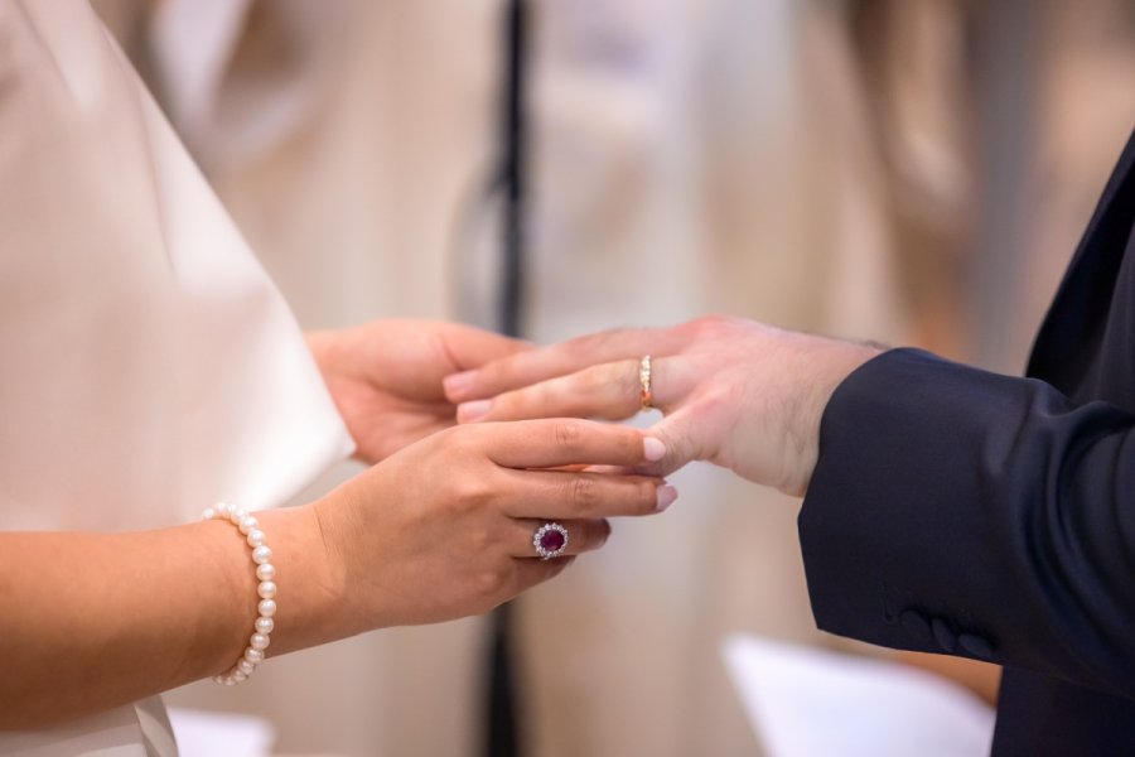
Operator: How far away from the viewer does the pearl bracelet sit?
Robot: 66.2 centimetres
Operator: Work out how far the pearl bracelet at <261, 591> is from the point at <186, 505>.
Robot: 5.3 centimetres
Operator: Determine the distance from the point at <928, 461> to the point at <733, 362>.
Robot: 11.2 centimetres
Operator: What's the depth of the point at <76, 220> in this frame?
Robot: 65.4 centimetres
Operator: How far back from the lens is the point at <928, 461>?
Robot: 64.0 centimetres
